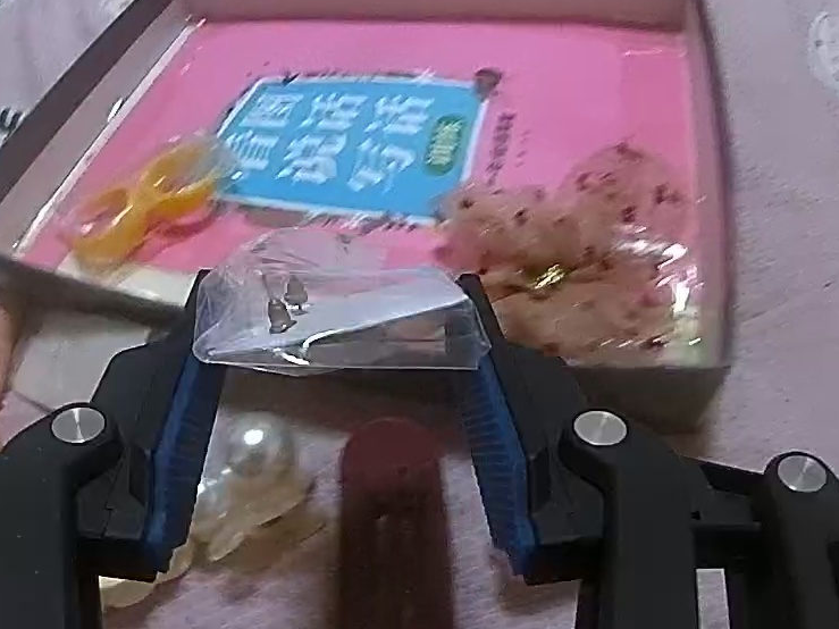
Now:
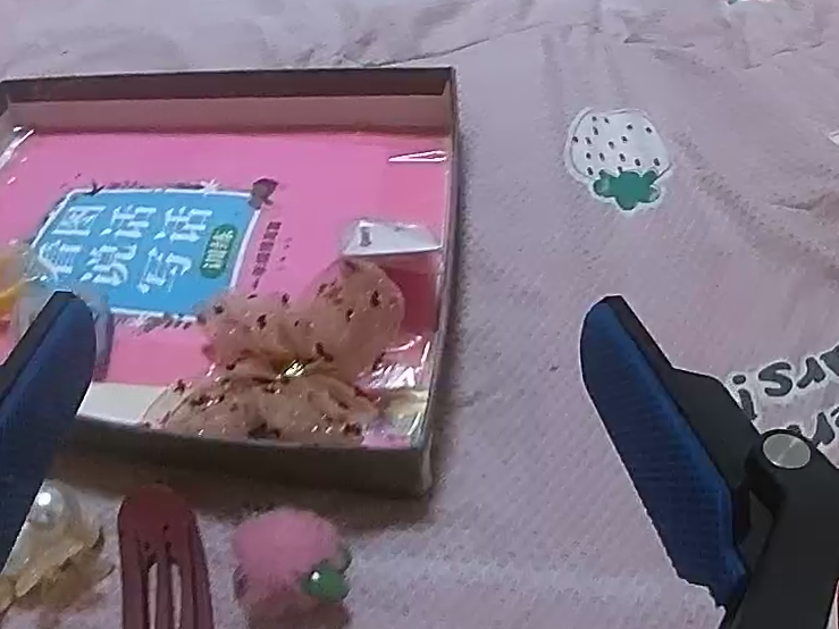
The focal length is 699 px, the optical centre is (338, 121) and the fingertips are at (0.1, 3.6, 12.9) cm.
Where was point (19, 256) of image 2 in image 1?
[206, 149]
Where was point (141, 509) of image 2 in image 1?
[371, 448]
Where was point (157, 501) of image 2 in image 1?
[392, 438]
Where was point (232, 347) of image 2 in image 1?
[477, 250]
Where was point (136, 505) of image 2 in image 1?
[365, 444]
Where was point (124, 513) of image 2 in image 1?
[348, 455]
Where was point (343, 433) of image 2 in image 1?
[641, 348]
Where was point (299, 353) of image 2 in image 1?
[562, 257]
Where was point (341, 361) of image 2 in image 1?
[619, 267]
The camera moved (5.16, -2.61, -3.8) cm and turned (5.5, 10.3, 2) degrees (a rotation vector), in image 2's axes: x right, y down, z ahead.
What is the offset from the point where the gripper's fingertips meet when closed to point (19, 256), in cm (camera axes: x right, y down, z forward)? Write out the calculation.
Same point in image 1: (206, 149)
Lens distortion: too large to triangulate
Estimated depth ≈ 33.3 cm
Right of the camera ≈ -16.6 cm
Down from the camera ≈ 7.0 cm
Offset = (right, down, depth) − fingertips = (-16.6, 7.0, 33.3) − (0.1, 3.6, 12.9) = (-16.7, 3.4, 20.4) cm
Between the fingers? no
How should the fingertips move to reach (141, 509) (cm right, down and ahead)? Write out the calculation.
Same point in image 1: (371, 448)
Lens distortion: too large to triangulate
Estimated depth ≈ 21.7 cm
Right of the camera ≈ -7.1 cm
Down from the camera ≈ 14.0 cm
Offset = (right, down, depth) − fingertips = (-7.1, 14.0, 21.7) − (0.1, 3.6, 12.9) = (-7.2, 10.4, 8.8) cm
Between the fingers? no
